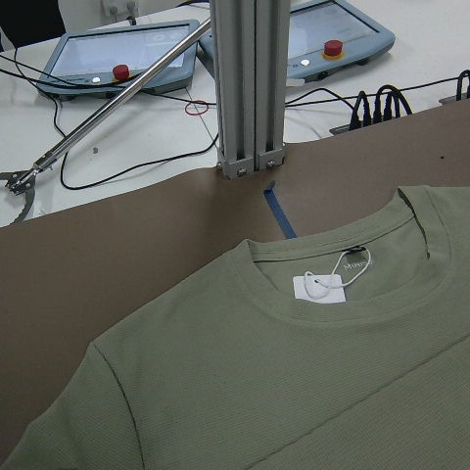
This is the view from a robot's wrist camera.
If the ribbed neckline and the white tag at (x=327, y=296) were packed in a box in reverse order from how the photo shows them, which side would the ribbed neckline be on, left or right?

left

If the ribbed neckline is nudged a bit to the right in the camera view, does the horizontal gap between it and the white tag at (x=327, y=296) shrink?

no

Calling sorted(objects, key=lambda o: o.y) on pixel coordinates with y pointing down, which is last, the ribbed neckline or the white tag at (x=327, y=296)?

the white tag

